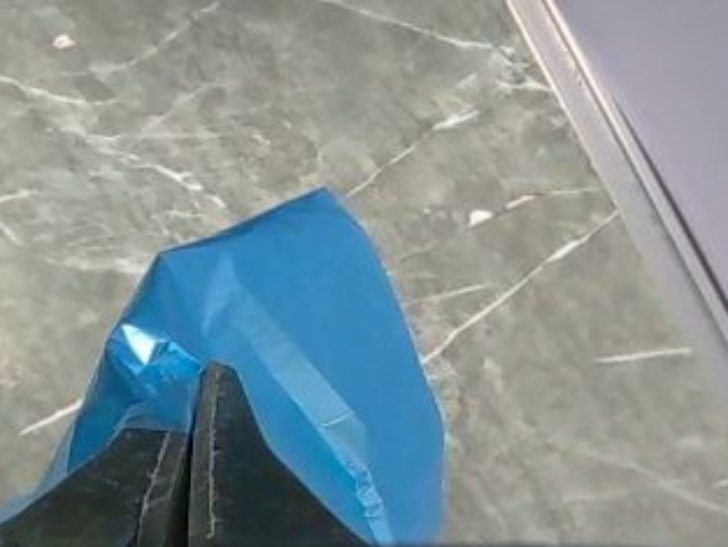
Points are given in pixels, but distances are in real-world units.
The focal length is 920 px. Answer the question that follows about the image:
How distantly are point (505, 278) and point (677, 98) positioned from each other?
15.0 centimetres

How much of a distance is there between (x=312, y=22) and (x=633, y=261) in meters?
0.240

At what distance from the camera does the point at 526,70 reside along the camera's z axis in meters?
0.581

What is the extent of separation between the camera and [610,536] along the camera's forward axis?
52.8 centimetres

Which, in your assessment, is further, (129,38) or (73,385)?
(129,38)

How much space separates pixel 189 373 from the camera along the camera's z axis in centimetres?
13.7

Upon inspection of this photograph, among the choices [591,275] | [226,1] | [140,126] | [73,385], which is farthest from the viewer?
[591,275]

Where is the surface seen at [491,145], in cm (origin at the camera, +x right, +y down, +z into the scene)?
(7.4, -7.6, 55.8)

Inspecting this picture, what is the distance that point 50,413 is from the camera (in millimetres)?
425

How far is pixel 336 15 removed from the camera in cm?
53.8

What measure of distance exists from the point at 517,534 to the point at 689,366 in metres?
0.155

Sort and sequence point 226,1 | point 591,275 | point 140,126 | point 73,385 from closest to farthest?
point 73,385 < point 140,126 < point 226,1 < point 591,275

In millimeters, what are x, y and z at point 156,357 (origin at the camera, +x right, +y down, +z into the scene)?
(-32, 13, 137)

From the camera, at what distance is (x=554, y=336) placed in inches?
21.41

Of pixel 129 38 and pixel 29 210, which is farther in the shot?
pixel 129 38

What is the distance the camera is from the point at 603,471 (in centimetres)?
53.6

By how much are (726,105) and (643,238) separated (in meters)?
0.091

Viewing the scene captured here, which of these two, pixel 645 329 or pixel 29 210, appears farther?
pixel 645 329

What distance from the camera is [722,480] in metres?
0.565

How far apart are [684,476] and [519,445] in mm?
108

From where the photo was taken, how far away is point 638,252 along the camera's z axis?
58.1 centimetres

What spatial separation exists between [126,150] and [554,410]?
0.909 ft

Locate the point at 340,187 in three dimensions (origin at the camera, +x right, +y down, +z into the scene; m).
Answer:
(-0.014, -0.048, 0.512)
